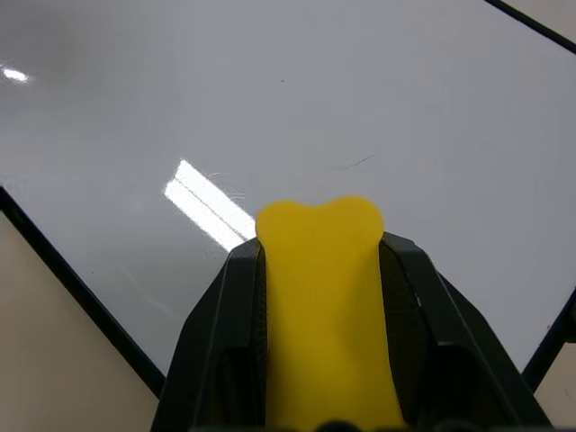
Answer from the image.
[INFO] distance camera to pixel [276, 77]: 6.6 inches
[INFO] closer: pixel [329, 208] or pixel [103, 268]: pixel [329, 208]
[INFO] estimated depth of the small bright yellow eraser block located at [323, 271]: 3.4 inches
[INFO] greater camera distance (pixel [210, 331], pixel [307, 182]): pixel [307, 182]
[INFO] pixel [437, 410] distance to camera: 2.5 inches
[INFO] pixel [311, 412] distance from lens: 3.0 inches
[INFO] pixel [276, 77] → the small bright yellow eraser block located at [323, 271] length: 4.5 inches
